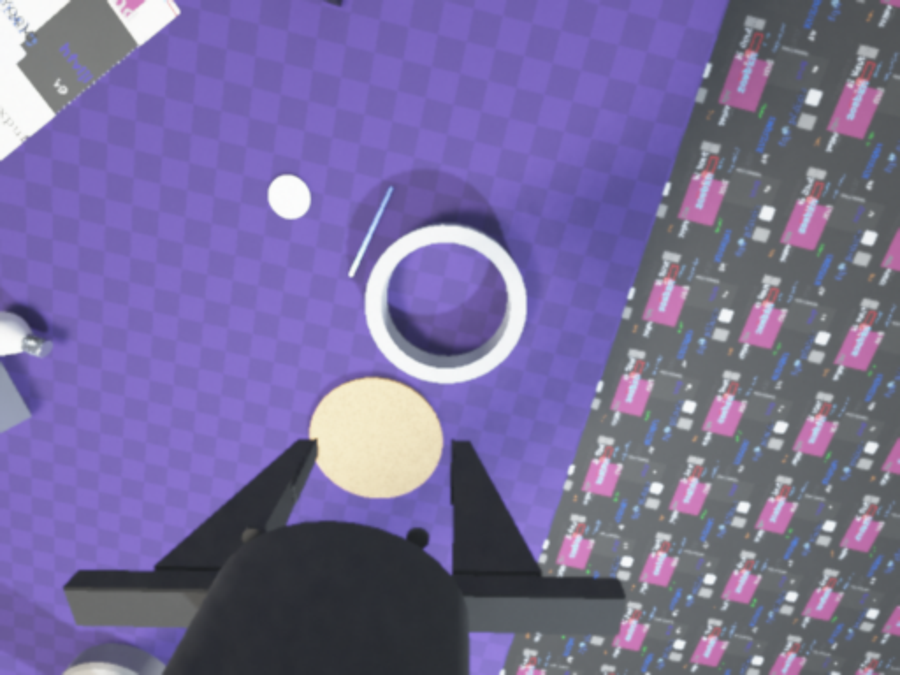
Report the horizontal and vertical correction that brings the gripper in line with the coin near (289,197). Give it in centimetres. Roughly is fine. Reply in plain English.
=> About 8 cm to the left and 7 cm up.
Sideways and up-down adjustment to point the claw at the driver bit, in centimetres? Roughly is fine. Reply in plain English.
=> Move 3 cm to the left and 5 cm up to align with the driver bit.
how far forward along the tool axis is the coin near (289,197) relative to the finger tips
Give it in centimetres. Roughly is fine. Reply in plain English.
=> About 16 cm along the axis.
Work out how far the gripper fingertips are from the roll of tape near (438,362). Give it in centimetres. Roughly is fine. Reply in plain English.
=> It's 14 cm.
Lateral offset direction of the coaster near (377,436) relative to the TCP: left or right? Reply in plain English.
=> Looks like left.
